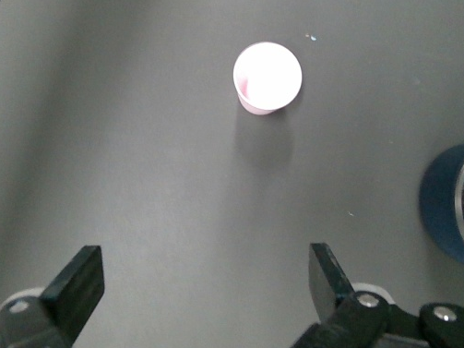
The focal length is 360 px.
[INFO] side offset from the jaws to the cup @ (267, 76): right: 2.2 inches
[INFO] fingers-to-cup @ (267, 76) vertical offset, gripper frame: up: 4.2 inches
[INFO] end effector approach offset of the cup @ (267, 76): 10.9 inches
